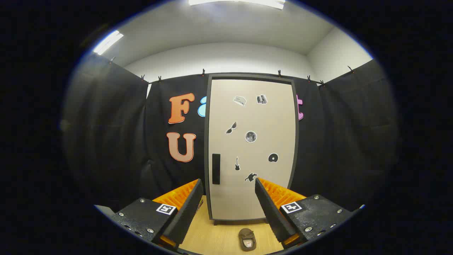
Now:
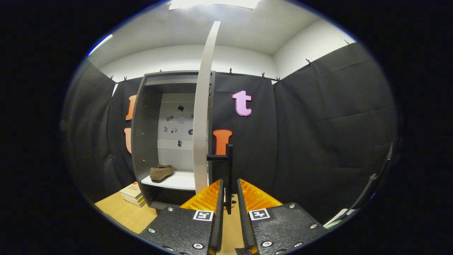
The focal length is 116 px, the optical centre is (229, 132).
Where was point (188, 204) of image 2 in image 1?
on the gripper
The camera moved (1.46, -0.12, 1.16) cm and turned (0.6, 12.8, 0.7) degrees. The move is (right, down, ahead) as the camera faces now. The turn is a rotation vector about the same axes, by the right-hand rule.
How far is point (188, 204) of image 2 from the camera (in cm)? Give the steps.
Same point in image 1: it moves with the camera, so can't triangulate
Depth ≈ 7.9 cm
